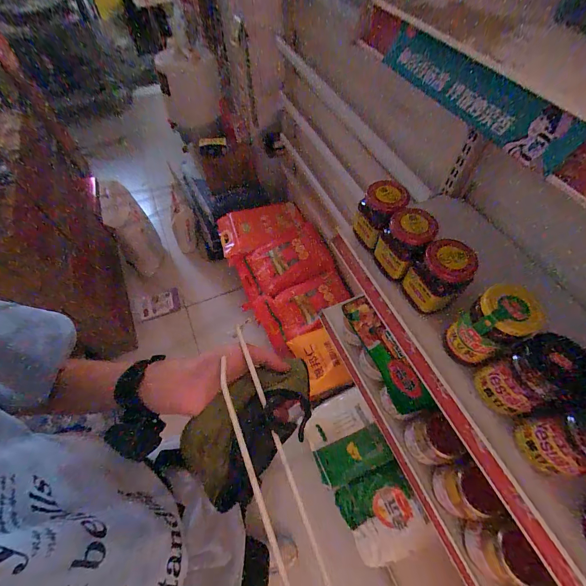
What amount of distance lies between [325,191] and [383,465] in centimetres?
100.7

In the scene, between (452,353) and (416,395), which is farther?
(416,395)

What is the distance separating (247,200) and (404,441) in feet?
4.008

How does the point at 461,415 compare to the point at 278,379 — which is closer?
the point at 278,379

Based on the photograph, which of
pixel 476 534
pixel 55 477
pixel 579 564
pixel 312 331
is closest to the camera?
pixel 55 477

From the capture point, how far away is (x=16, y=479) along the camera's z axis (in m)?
0.226

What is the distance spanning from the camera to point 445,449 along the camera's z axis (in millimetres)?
566

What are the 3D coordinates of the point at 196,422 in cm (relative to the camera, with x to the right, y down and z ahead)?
(-10.4, 13.9, 32.2)

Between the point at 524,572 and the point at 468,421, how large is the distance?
12.33 inches

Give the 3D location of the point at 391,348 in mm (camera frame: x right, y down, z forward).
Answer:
(211, 119, 644)

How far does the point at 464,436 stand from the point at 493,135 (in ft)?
1.640

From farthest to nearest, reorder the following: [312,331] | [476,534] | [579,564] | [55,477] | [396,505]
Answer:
[312,331]
[396,505]
[476,534]
[579,564]
[55,477]

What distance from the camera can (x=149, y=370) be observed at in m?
0.337

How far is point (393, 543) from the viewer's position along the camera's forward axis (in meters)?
0.931

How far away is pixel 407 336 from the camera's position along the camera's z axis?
47.9 centimetres

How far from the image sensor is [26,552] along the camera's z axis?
0.181m

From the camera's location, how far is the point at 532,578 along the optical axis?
19.03 inches

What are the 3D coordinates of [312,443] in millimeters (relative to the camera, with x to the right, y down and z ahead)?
(71, 536, 1074)

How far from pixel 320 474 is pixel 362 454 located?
0.526 ft

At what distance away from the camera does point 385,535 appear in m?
0.942

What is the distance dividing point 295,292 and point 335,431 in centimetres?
62.2

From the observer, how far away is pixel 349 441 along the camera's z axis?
1040 mm
